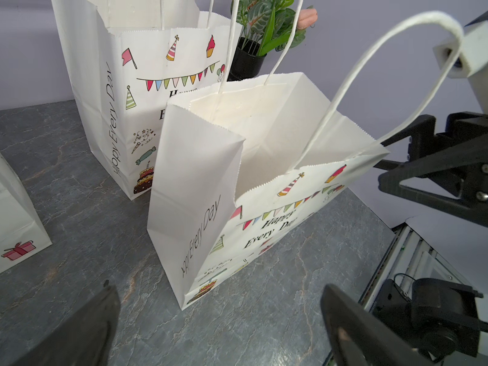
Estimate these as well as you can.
**Question:** What side-to-side motion aligns the claw with the bag located at <131, 66>? Use a full sentence.
**Answer:** To line the gripper up with the bag located at <131, 66>, it needs to move 3.7 inches left.

**Question:** Distance from the jaw tips to the bag located at <131, 66> along the approach axis? Use a full sentence.
**Answer:** The axial distance from the jaws to the bag located at <131, 66> is 7.7 inches.

